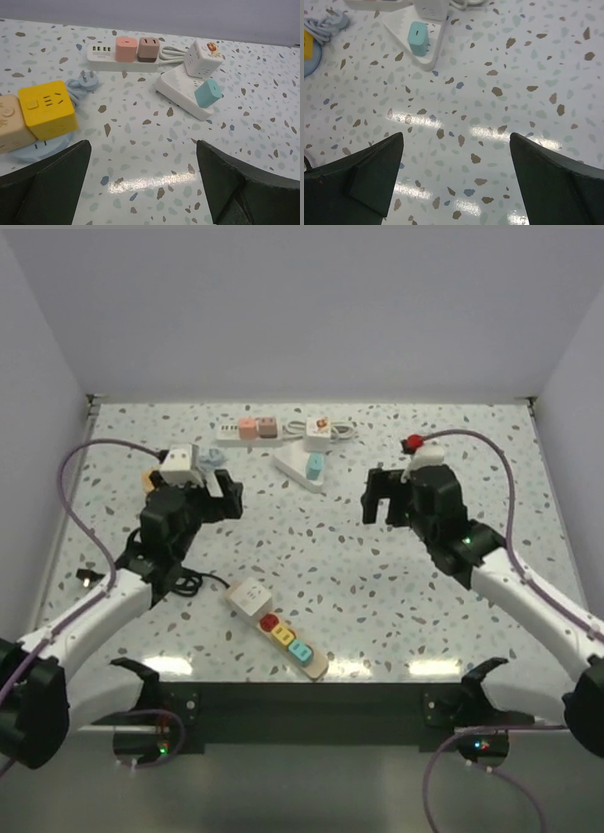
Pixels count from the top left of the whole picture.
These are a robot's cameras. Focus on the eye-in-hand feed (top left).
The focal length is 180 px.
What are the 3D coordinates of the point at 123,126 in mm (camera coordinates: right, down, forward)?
(-57, 24, 352)

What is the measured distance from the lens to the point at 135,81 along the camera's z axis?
16.16 inches

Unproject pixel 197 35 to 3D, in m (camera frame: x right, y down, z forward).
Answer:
(0.135, -0.239, 0.557)

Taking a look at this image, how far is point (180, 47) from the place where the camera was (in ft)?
1.666

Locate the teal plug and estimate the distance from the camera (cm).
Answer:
(207, 92), 35.2 cm

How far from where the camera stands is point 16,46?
1.248 ft

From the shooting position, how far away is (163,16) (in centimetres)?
50.1

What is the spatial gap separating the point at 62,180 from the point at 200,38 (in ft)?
1.823

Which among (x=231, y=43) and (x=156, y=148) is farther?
(x=231, y=43)

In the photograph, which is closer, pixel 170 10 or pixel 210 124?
pixel 210 124

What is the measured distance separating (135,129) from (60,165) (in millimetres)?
258

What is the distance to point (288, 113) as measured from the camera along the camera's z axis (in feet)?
1.590

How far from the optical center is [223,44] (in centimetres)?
56.5

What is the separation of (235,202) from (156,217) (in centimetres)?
24.4

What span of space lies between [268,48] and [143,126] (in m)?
0.545

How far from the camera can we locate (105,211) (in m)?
0.277

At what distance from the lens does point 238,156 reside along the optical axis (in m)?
0.382

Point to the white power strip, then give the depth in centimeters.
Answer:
(175,86), 37.1 centimeters

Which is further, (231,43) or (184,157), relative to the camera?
(231,43)
